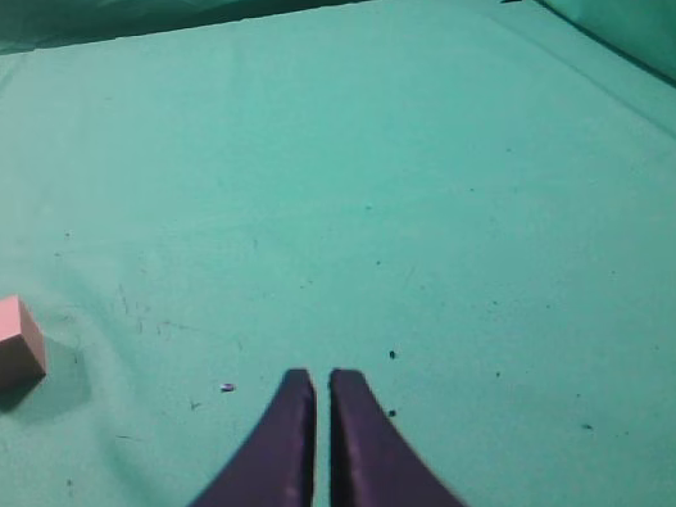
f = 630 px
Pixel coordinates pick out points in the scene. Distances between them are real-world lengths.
point-to-point distance the spot at [196, 439]–the spot at [395, 431]: 7.8 inches
the spot at [18, 470]-to-spot at [150, 236] depth gap: 4.5 inches
estimated 3D distance, the spot at [112, 388] to the spot at [59, 78]: 16.1 inches
dist the spot at [499, 415] to the spot at [150, 236]: 9.2 inches
lens-to-spot at [499, 415] distance: 10.3 inches
the spot at [59, 78] z distance from camera: 23.4 inches
